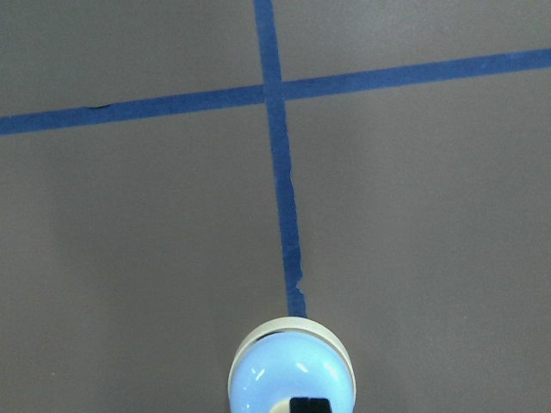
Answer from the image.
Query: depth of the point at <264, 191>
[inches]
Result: 8.4 inches
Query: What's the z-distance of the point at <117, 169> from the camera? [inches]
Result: 8.5 inches
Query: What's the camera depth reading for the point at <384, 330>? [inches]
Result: 8.3 inches
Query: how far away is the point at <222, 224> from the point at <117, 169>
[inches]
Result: 2.5 inches
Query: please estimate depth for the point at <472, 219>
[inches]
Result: 8.2 inches
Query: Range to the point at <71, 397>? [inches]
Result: 8.6 inches
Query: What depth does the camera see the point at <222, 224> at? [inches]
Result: 8.4 inches
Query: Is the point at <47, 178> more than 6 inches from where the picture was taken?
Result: Yes
